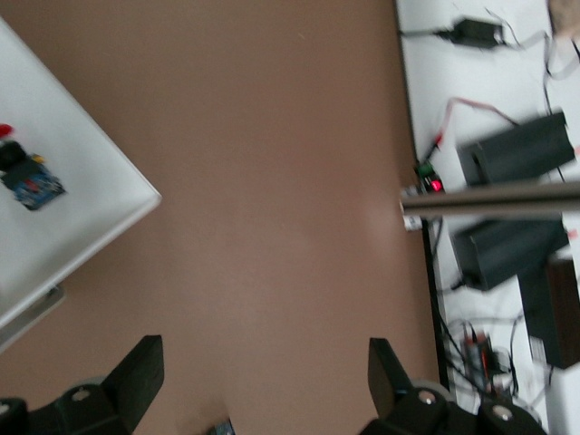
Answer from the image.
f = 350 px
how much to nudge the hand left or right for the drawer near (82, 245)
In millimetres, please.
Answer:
left by 196 mm
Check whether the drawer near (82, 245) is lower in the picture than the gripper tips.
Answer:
no
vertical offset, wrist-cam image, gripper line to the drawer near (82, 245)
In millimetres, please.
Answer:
up by 12 mm
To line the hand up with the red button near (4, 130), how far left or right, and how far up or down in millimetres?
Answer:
left by 266 mm, then up by 124 mm
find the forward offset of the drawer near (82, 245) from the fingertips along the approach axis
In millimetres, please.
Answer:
187 mm
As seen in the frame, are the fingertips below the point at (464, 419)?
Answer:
no
